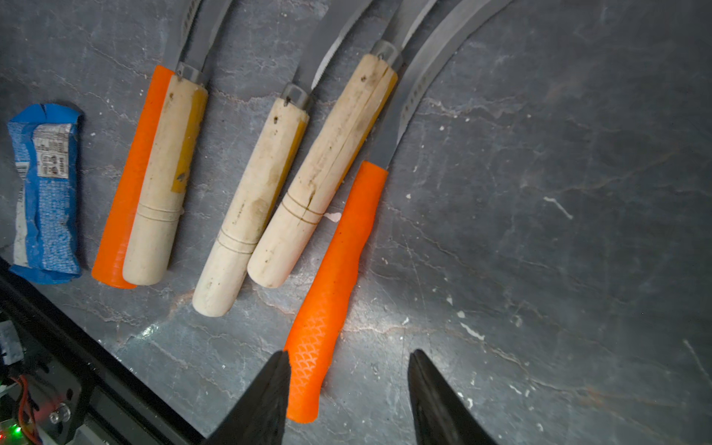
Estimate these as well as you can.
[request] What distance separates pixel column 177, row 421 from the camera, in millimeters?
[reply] I'd estimate 194 millimeters.
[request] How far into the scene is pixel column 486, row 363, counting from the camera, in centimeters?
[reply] About 13.5 centimeters from the camera.
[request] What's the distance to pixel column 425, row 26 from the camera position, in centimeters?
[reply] Looks like 13.0 centimeters.
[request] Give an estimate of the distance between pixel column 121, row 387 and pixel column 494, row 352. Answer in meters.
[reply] 0.281 meters or so.
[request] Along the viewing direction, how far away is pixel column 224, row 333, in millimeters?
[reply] It's 176 millimeters away.
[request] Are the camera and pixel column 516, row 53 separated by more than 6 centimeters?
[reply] yes
